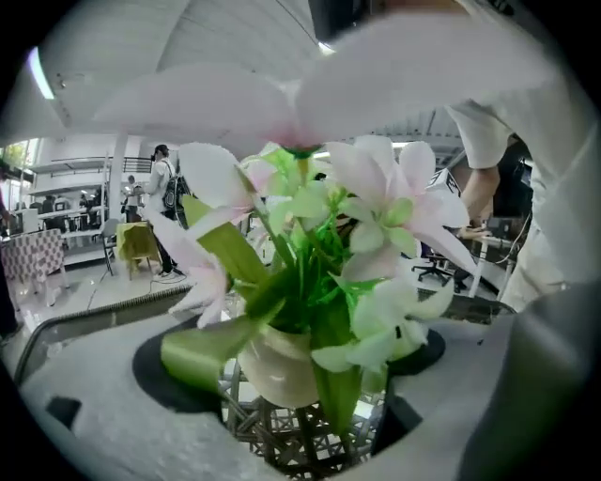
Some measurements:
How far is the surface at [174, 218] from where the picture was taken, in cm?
Approx. 136 cm
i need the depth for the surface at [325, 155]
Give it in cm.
Approx. 337 cm
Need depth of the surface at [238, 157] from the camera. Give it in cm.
Approx. 403 cm
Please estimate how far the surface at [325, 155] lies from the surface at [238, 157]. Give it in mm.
Approx. 2771 mm
